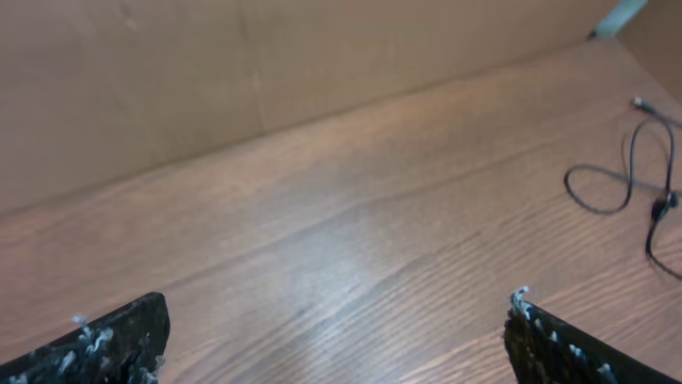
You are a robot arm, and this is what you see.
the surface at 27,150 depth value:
38 cm
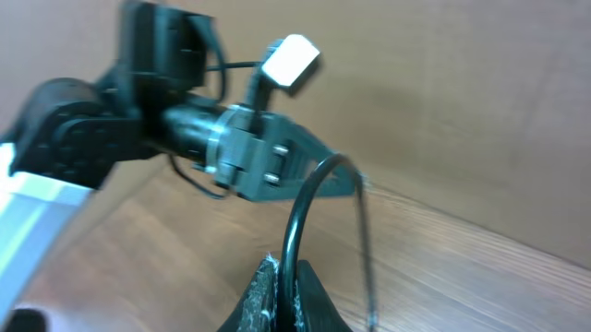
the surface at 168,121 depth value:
26 cm
